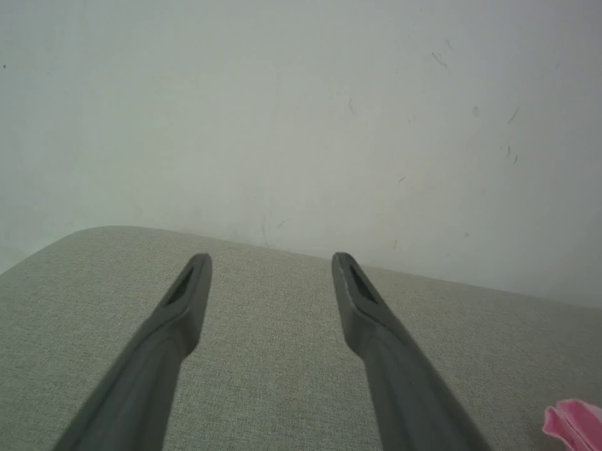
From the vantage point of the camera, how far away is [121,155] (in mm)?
580

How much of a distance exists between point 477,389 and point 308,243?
1.300 ft

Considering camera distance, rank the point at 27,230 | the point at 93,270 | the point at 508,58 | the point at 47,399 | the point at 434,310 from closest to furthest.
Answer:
the point at 47,399 → the point at 93,270 → the point at 434,310 → the point at 508,58 → the point at 27,230

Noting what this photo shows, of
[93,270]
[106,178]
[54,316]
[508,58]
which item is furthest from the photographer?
[106,178]

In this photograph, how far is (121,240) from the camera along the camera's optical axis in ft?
1.451

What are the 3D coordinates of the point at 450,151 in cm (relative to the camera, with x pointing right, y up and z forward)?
(25.9, 12.8, 54.7)

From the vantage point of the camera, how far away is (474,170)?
558mm

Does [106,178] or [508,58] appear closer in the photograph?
[508,58]

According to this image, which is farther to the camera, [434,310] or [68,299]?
[434,310]

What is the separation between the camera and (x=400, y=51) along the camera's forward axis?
0.487 metres

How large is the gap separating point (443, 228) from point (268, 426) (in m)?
0.505

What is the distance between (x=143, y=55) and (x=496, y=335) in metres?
0.666

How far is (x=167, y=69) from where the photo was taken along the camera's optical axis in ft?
1.686

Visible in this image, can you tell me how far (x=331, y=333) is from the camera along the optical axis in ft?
1.035

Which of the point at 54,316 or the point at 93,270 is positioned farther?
the point at 93,270

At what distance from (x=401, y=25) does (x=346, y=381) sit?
0.502 m

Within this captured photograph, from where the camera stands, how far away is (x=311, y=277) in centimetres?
41.6

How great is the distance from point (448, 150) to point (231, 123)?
0.385 m

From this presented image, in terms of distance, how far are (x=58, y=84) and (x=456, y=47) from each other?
2.268ft

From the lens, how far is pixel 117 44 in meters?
0.499

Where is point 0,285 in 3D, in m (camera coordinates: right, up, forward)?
(-0.338, -0.069, 0.321)

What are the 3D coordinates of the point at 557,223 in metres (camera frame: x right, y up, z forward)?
(0.479, 0.004, 0.590)

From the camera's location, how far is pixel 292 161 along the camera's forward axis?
1.868 feet
